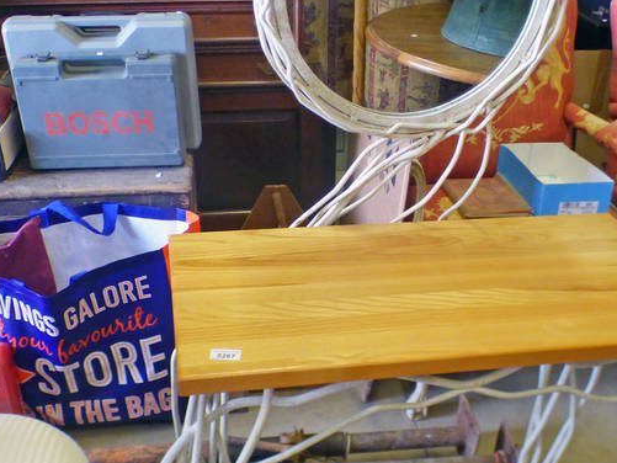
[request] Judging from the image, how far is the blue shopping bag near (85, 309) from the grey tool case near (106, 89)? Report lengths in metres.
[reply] Best guess: 0.44 metres.
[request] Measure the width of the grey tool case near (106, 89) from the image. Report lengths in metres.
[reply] Close to 0.37 metres.
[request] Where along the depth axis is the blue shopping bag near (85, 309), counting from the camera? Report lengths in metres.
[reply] Close to 1.97 metres.
